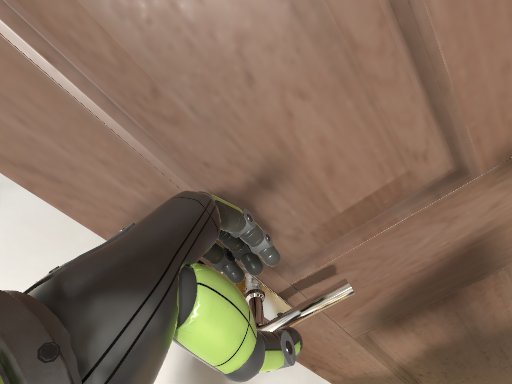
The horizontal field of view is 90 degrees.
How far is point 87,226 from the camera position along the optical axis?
260 mm

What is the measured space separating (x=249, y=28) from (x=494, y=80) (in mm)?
208

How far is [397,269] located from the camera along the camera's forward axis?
330 mm

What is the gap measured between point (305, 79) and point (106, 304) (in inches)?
7.89

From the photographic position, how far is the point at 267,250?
0.633ft

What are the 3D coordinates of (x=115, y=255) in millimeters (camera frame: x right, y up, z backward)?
(-44, -20, -80)

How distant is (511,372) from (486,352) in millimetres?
137

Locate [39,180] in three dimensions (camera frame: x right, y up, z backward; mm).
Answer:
(-194, 10, -230)

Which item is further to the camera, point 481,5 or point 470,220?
point 470,220

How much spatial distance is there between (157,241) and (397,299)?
0.38 m

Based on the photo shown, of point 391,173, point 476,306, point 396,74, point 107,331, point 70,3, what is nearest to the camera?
point 107,331

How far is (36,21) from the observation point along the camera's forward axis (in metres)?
0.18

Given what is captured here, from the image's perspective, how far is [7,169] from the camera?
0.22 meters

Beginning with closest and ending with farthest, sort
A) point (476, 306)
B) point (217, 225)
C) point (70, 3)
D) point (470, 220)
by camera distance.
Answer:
point (217, 225), point (70, 3), point (470, 220), point (476, 306)

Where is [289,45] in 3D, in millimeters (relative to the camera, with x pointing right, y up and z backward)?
(25, 110, -194)

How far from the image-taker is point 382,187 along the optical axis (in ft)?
0.88

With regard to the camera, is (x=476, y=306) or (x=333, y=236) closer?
(x=333, y=236)

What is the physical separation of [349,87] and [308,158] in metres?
0.07

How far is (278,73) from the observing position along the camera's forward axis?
0.666 ft

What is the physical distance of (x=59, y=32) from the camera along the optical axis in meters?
0.18

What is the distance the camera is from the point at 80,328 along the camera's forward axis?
0.199ft

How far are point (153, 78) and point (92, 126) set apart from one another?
0.07m

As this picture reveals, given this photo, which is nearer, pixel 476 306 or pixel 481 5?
pixel 481 5
